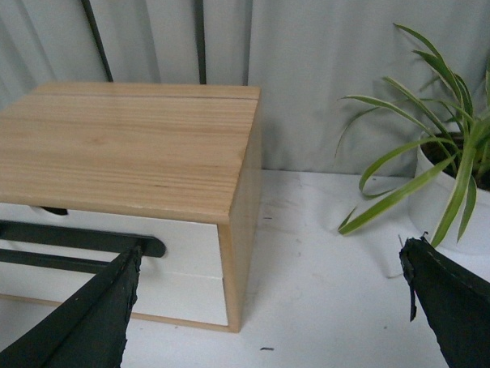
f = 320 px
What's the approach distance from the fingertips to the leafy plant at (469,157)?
About 0.271 metres along the axis.
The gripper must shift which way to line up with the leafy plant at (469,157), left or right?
Pretty sure it's right.
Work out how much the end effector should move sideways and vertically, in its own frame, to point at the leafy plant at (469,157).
Shift 0.277 metres right and 0.103 metres down.
